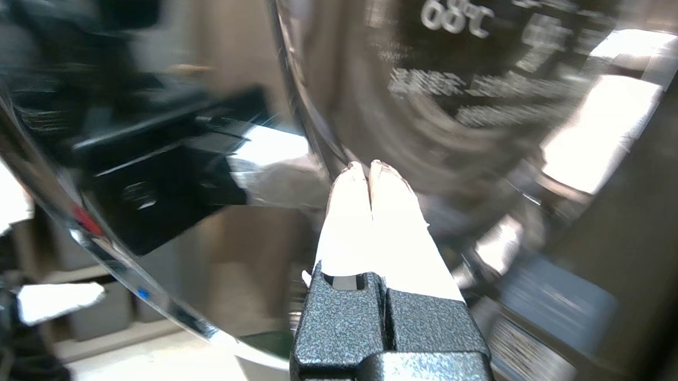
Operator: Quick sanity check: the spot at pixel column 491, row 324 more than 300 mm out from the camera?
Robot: Yes.
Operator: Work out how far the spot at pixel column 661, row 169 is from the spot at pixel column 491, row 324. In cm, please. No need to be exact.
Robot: 31 cm.
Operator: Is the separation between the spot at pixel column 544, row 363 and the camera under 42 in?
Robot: Yes.
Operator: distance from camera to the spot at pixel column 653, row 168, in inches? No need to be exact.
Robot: 15 in.
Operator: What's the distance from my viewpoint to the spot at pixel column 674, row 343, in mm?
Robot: 420 mm.
